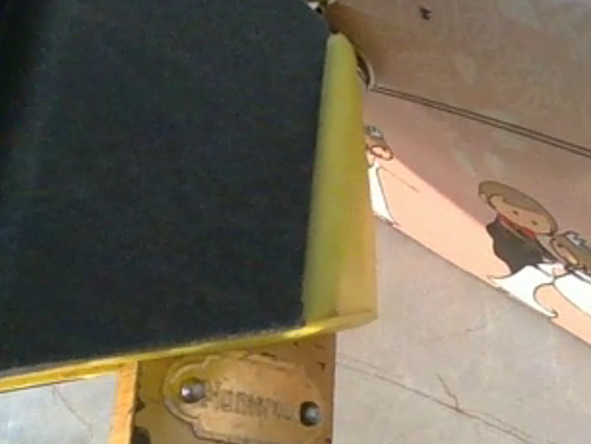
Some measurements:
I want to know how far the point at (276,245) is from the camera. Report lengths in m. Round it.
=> 0.08 meters
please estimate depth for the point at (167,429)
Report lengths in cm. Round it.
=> 9 centimeters
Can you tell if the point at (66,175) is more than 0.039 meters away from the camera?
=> Yes
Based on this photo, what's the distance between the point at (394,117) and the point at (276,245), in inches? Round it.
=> 2 inches
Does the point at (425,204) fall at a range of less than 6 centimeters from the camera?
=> No
